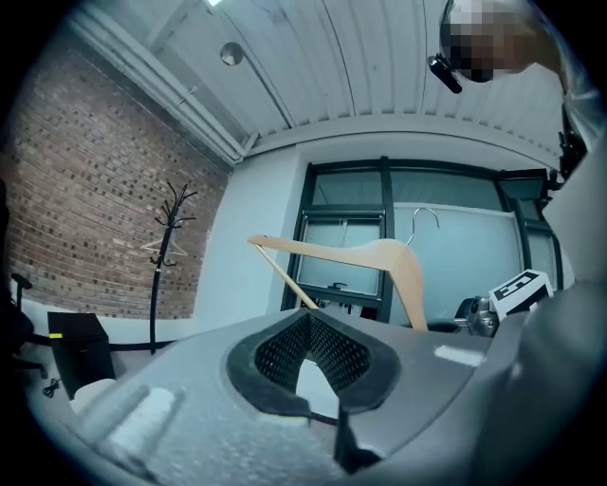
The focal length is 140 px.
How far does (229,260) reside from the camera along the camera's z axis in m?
1.396

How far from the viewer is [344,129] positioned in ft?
4.025

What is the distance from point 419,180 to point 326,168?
1.085m

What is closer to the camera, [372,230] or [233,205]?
[372,230]

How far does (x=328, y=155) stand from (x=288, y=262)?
1.291 meters

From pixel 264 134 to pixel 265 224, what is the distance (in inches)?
51.98

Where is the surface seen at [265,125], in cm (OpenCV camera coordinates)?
(-50.3, -146.1, 150.6)

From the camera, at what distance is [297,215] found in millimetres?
1510

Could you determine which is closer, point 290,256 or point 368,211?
point 368,211

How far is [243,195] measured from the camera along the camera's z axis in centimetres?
161.9

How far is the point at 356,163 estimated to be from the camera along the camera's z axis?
1.513 m

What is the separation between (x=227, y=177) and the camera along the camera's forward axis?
1811 millimetres

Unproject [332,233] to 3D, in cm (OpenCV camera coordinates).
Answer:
(28.1, -7.6, 143.5)

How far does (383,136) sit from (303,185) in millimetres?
1000

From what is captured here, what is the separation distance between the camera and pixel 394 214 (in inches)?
45.41

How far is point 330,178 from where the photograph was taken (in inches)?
67.13

